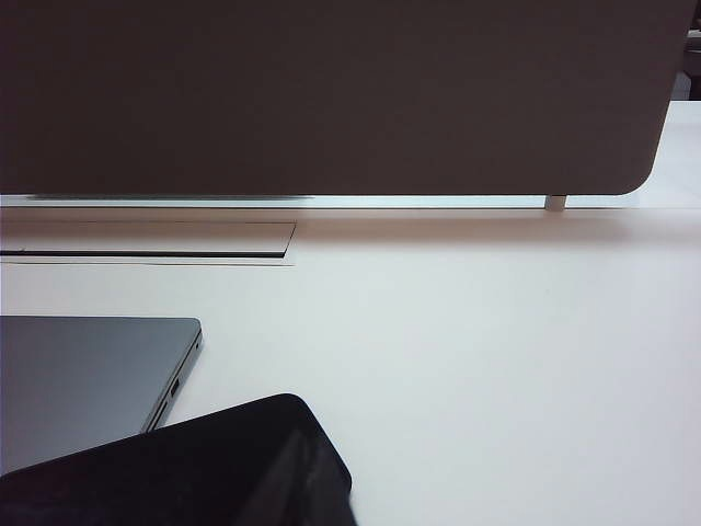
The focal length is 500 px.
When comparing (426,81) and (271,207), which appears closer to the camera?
(426,81)

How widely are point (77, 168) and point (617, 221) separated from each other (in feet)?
2.15

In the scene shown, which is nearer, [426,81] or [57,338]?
[57,338]

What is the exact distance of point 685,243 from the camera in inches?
21.13

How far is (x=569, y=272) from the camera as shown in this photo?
0.48 metres

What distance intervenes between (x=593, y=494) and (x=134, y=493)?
23.5 centimetres

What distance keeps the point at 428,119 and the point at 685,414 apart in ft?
1.25

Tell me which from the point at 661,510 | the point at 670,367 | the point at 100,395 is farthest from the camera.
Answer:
the point at 670,367

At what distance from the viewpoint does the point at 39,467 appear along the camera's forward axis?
24.9 cm

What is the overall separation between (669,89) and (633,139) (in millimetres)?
61

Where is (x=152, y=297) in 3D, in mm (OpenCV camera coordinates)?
(-184, 33, 452)

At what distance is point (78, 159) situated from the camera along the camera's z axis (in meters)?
0.61

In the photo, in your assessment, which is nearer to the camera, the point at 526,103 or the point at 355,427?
the point at 355,427

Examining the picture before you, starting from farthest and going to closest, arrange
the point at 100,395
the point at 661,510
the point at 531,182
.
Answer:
1. the point at 531,182
2. the point at 100,395
3. the point at 661,510

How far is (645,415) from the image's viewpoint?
316 millimetres

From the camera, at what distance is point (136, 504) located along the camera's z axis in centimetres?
23.7

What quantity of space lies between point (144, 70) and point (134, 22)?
48 mm

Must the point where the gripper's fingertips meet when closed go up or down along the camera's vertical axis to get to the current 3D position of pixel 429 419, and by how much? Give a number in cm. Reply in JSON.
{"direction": "down", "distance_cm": 6.3}

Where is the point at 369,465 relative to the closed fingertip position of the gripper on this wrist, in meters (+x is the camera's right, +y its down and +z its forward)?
(0.016, 0.079, 0.189)

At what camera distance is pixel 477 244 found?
54.0 centimetres

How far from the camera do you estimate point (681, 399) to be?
0.33m

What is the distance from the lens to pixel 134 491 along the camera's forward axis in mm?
243

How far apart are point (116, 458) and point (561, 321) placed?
33.3 centimetres

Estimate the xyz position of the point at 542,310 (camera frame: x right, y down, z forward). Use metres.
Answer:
(0.158, 0.042, 0.425)

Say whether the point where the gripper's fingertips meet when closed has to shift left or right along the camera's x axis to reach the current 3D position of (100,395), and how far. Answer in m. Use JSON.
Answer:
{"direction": "left", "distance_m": 0.151}

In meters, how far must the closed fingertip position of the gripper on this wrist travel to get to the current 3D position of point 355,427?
0.22

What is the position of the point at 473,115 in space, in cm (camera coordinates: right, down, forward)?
(13.1, -16.4, 56.1)
